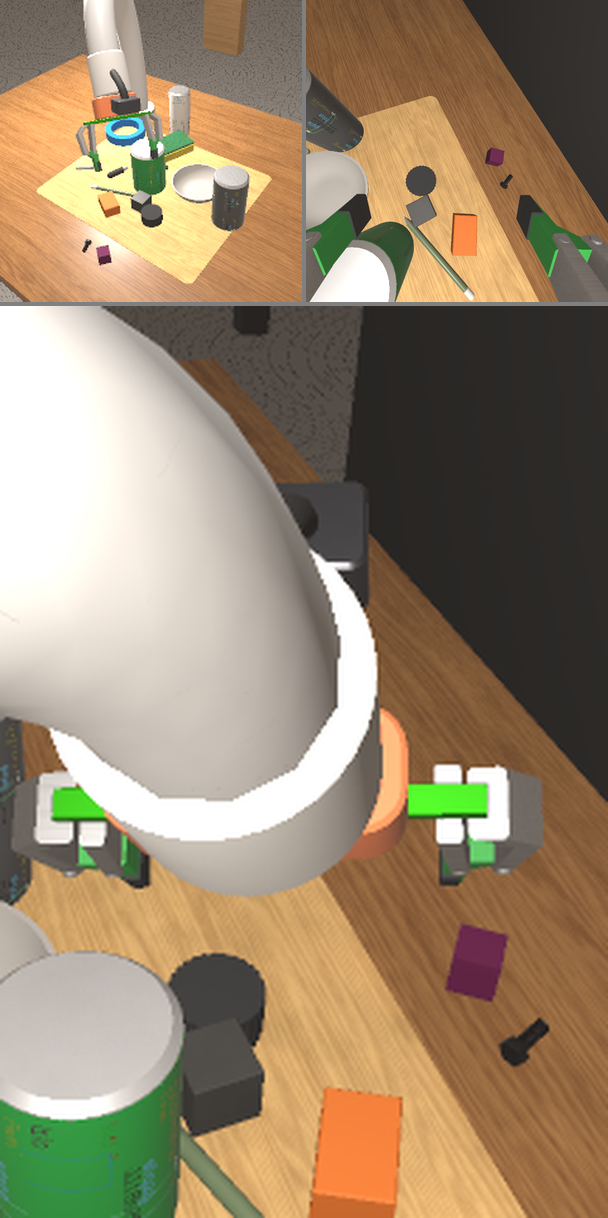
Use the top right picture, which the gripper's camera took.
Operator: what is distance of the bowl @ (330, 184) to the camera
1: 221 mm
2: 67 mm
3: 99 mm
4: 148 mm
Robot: 1
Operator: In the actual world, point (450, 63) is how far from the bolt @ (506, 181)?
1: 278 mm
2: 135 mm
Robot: 1
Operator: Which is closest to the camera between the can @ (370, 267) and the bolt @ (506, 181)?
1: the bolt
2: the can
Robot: 2
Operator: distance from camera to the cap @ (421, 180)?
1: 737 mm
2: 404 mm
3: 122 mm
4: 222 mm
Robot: 4
